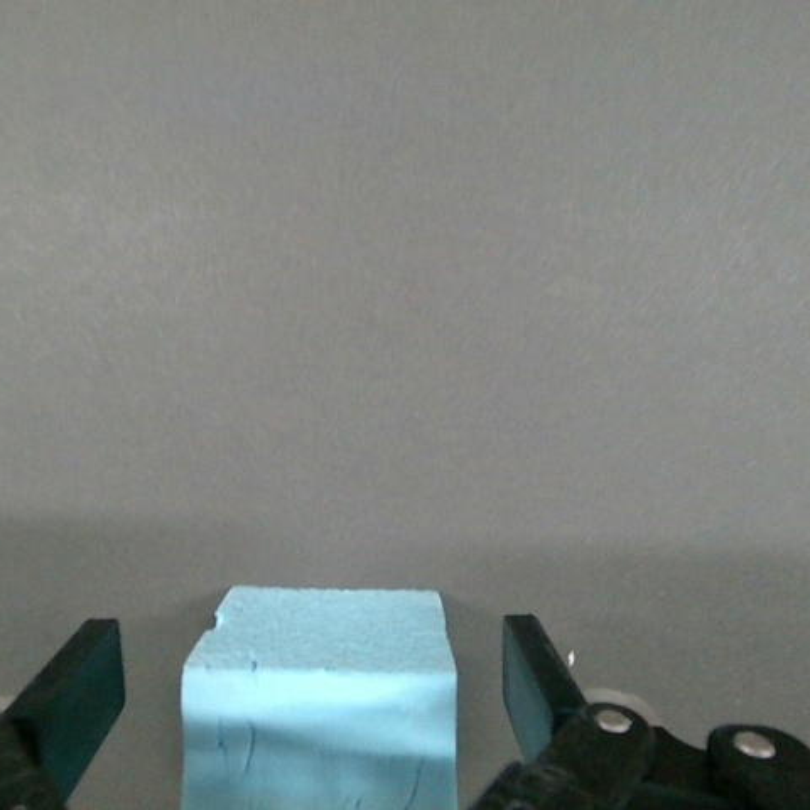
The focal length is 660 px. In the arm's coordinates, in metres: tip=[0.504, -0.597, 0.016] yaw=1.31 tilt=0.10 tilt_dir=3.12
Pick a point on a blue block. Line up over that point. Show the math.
Blue block: at (318, 709)
Going straight down, the gripper lands at: (315, 659)
Gap right in the image: about 0.003 m
Gap up in the image: about -0.002 m
Image right, in the arm's axes = (cos(yaw), sin(yaw)) = (cos(1.31), sin(1.31)) = (0.258, 0.966)
Image up, in the arm's axes = (-sin(yaw), cos(yaw)) = (-0.966, 0.258)
Move = gap right * image right + gap up * image up = 0.003 * (0.258, 0.966) + (-0.002) * (-0.966, 0.258) = (0.003, 0.002) m
New position = tip + move = (0.504, -0.597) + (0.003, 0.002) = (0.507, -0.595) m
Length of the move = sqrt(0.003^2 + 0.002^2) = 0.004 m
Lined up before the move (within 0.02 m)? 0.004 < 0.02, so yes
